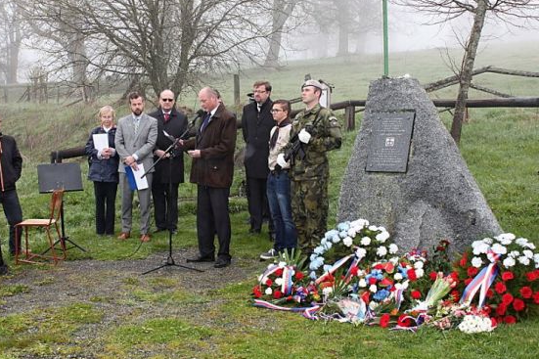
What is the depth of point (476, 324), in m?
4.91
